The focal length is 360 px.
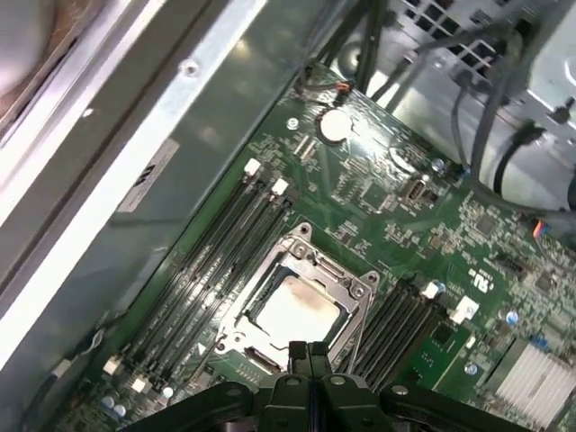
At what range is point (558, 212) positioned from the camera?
23.0 centimetres

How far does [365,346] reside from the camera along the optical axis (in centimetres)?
23.5

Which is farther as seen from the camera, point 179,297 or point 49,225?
point 179,297

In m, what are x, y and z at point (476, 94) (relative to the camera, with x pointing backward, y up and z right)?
(-0.254, 0.090, 0.137)

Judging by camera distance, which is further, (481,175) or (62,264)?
(481,175)

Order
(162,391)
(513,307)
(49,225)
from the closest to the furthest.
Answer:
(49,225) < (162,391) < (513,307)

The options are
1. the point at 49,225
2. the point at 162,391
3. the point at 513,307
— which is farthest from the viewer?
the point at 513,307

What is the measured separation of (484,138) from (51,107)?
0.919 ft

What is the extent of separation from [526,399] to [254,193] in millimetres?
226

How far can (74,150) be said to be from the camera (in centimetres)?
8.1

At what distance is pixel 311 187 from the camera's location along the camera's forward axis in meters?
0.235

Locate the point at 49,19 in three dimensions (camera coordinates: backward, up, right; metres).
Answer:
(-0.234, 0.133, -0.156)

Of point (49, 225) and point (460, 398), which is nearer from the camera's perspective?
point (49, 225)

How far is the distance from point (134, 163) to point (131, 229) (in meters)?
0.066

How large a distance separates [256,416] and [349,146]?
0.581 feet

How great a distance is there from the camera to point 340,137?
0.752 feet

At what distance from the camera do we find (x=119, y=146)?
0.271 ft

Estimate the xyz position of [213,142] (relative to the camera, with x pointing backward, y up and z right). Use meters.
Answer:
(-0.170, 0.037, -0.034)

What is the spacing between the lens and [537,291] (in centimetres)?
24.4

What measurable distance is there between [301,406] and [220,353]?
15.1 cm

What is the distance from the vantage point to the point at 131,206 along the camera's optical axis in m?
0.126

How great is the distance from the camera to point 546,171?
0.257 metres

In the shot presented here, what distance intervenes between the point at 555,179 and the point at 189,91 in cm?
28.0
